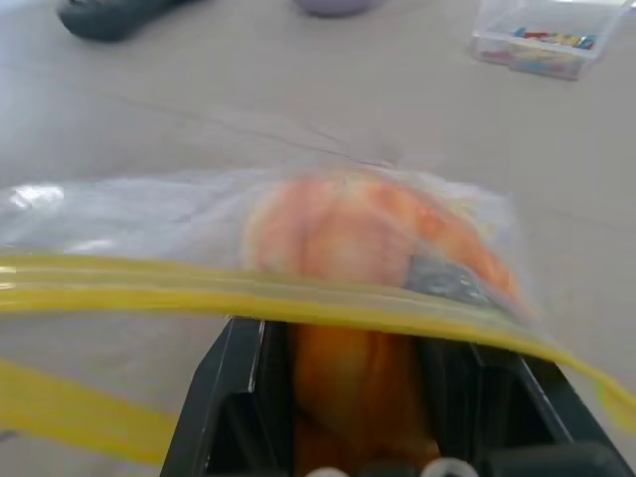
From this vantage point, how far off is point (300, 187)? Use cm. roughly 9.9 centimeters
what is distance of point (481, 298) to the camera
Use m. roughly 0.076 meters
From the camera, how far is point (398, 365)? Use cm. roughly 7.2 centimeters
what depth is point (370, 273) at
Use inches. roughly 3.0 inches
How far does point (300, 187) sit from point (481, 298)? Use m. roughly 0.049 meters
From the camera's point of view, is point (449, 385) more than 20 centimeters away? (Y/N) N
